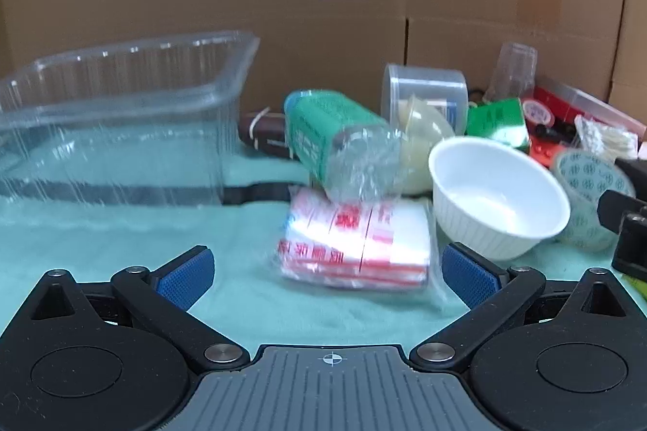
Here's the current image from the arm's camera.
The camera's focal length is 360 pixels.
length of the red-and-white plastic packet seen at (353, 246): 4 inches
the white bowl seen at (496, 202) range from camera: 11 inches
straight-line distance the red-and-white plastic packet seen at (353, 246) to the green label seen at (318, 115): 4 inches
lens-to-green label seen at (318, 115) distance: 10 inches
